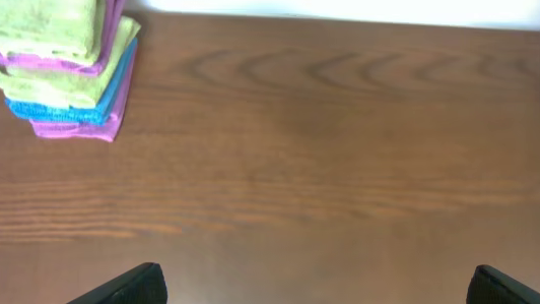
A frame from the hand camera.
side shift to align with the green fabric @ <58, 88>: 0.30 m to the left
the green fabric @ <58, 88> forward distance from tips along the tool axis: 0.32 m
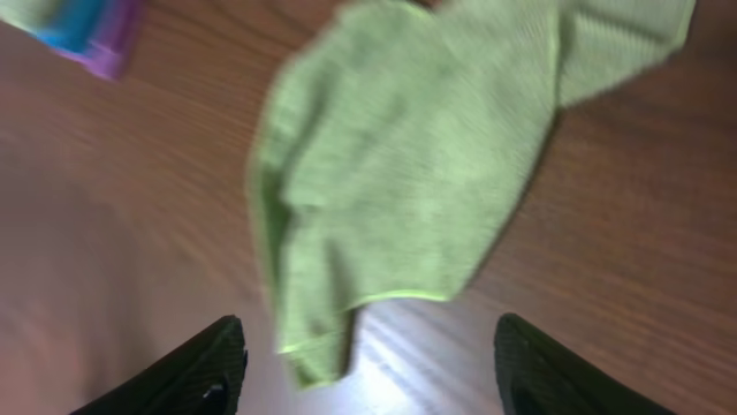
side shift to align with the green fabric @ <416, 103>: 0.03 m to the right
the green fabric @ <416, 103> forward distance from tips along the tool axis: 0.17 m
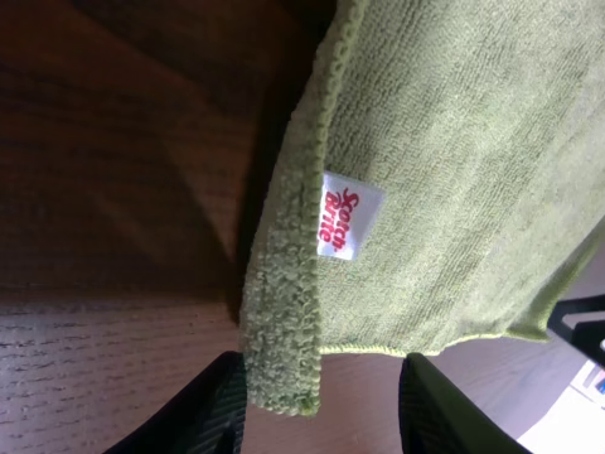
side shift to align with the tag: 0.01 m to the right
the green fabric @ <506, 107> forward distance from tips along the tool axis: 0.08 m
